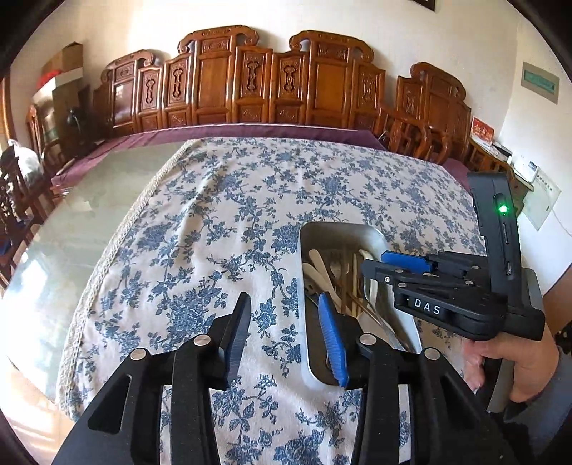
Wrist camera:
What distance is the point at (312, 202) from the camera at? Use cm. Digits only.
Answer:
42.6
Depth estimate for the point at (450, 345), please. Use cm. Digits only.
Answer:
22.6
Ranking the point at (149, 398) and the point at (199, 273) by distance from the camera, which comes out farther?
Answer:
point at (199, 273)
